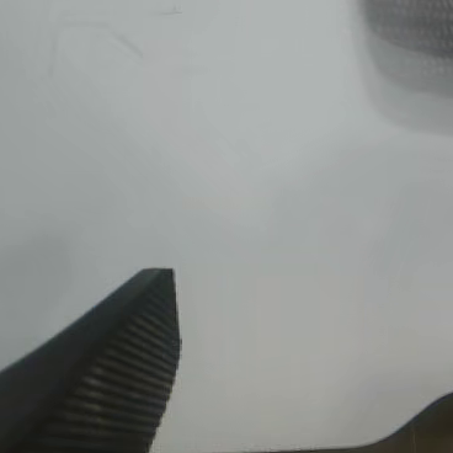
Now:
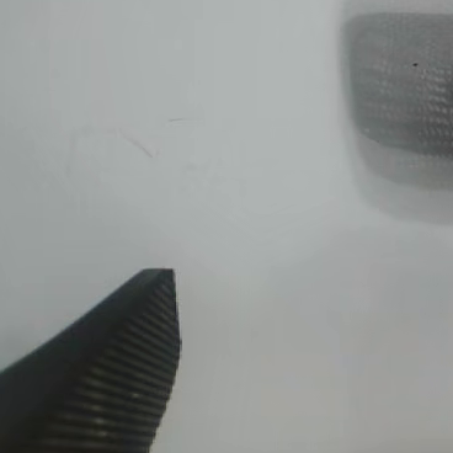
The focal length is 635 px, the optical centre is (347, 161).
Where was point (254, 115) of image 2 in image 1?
[254, 8]
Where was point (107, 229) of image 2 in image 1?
[96, 137]
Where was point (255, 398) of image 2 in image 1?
[258, 320]
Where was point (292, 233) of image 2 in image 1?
[296, 145]
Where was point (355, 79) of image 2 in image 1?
out of view
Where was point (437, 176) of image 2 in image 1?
out of view
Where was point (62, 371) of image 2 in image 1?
on the gripper
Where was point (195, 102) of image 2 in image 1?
out of view
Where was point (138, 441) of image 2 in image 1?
on the gripper
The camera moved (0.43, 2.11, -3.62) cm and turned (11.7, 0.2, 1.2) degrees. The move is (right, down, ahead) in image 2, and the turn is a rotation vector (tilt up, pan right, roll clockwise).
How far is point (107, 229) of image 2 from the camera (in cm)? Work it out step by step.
In image 1: (96, 137)
Lens distortion: small
Corrected for the turn = (96, 137) rotated by (-11.7, -0.2, -1.2) degrees = (91, 273)
Shift in y = 273 - 229 = 44 px
Pixels from centre = 273 - 161 = 112 px
Depth = (focal length · move down - pixels from centre · move ahead) / shift = (635 · 2.11 - 112 · (-3.62)) / 44 = (1339.85 - (-405.44)) / 44 = 1745.29 / 44 = 39.7 cm
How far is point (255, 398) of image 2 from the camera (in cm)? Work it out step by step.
In image 1: (258, 320)
Lens distortion: small
Corrected for the turn = (258, 320) rotated by (-11.7, -0.2, -1.2) degrees = (254, 470)
Shift in y = 470 - 398 = 72 px
Pixels from centre = 470 - 161 = 309 px
Depth = (focal length · move down - pixels from centre · move ahead) / shift = (635 · 2.11 - 309 · (-3.62)) / 72 = (1339.85 - (-1118.58)) / 72 = 2458.43 / 72 = 34.1 cm
